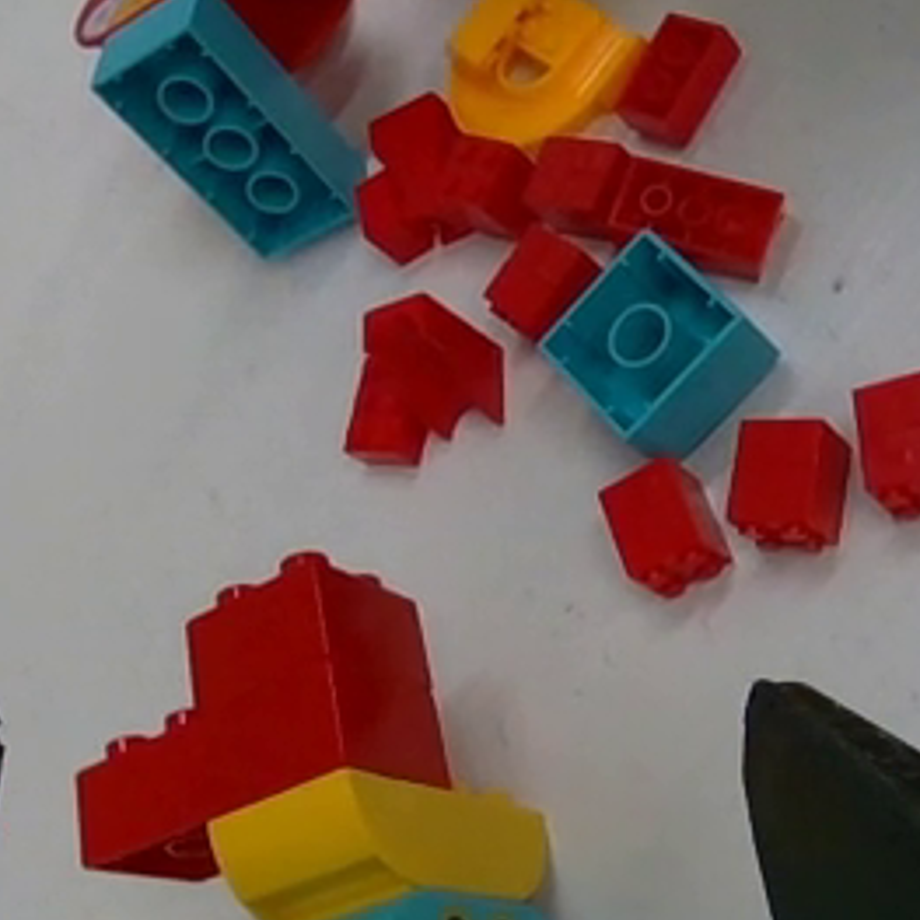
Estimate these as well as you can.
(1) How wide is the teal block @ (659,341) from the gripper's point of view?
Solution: 4 cm
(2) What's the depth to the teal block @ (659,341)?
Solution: 27 cm
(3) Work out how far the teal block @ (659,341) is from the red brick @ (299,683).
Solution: 10 cm
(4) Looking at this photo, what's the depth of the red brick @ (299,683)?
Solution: 23 cm
